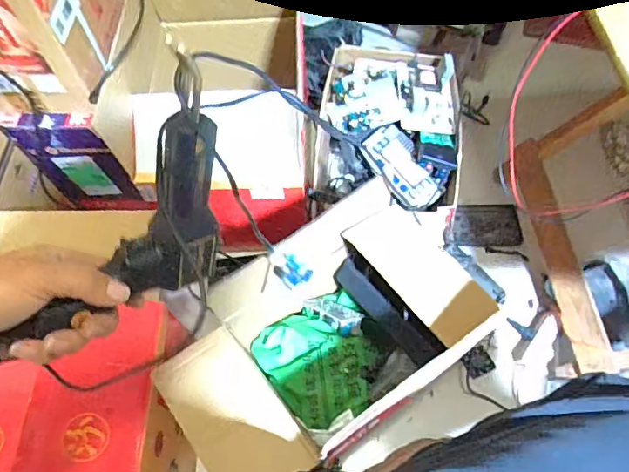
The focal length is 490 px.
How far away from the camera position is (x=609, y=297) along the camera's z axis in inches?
36.57

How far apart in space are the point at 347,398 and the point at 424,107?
540 millimetres

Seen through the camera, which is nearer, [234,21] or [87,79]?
[87,79]

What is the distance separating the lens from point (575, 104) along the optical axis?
0.92 metres

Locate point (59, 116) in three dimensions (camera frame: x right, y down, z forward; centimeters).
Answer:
(-42.7, -20.1, 82.1)

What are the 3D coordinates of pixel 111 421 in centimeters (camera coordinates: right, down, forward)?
(-25.5, 23.3, 61.7)

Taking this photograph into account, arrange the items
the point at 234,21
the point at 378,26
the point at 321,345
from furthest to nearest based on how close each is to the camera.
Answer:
the point at 378,26 > the point at 234,21 > the point at 321,345

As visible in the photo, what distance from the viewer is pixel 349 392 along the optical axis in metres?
0.76

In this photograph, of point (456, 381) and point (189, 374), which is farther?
point (456, 381)

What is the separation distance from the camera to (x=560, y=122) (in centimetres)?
94.4

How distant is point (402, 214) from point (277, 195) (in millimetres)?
222

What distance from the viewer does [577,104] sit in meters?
0.92

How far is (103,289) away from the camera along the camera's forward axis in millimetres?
357

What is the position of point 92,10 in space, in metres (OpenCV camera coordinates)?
(-0.357, -0.364, 0.789)

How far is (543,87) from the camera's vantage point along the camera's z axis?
0.98m

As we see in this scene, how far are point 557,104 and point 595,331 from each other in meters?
0.44

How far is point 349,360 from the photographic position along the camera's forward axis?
2.496 feet

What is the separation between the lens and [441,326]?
2.047 feet

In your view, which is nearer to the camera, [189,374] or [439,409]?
[189,374]

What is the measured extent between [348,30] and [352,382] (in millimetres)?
849

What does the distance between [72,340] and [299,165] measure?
0.52m

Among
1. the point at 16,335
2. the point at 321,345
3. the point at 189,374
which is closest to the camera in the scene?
the point at 16,335

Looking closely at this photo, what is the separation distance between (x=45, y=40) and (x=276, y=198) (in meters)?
0.41
